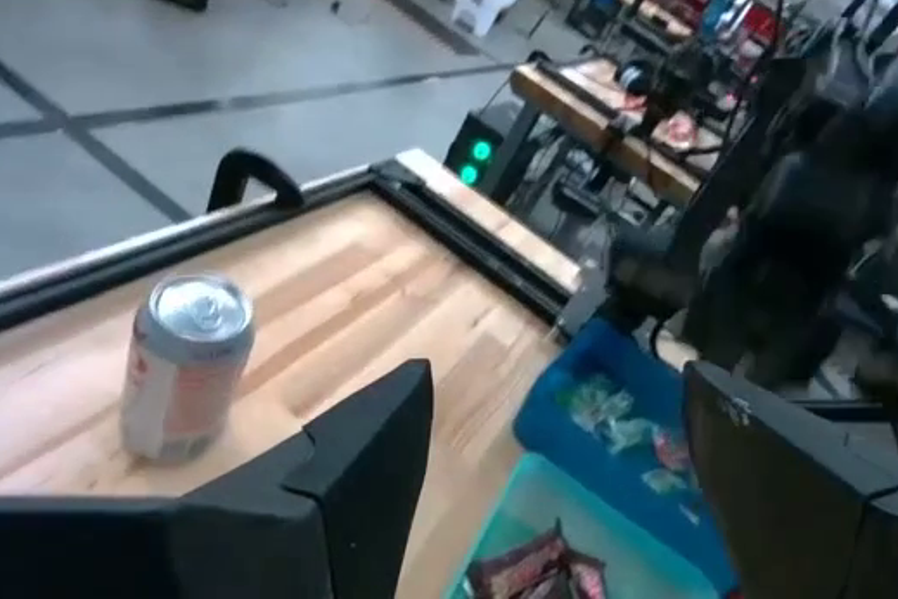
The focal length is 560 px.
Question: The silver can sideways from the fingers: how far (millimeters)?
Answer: left: 192 millimetres

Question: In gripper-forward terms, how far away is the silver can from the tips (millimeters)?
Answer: 196 millimetres

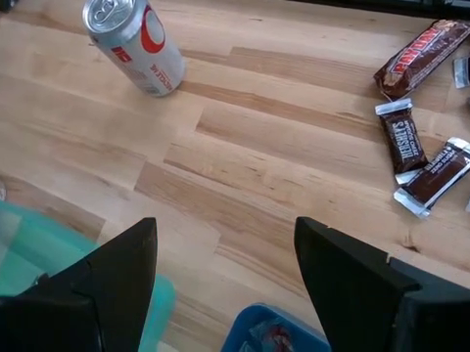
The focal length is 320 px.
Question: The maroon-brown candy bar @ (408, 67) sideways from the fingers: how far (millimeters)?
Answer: right: 182 millimetres

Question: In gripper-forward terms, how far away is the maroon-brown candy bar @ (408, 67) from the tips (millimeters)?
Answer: 214 millimetres

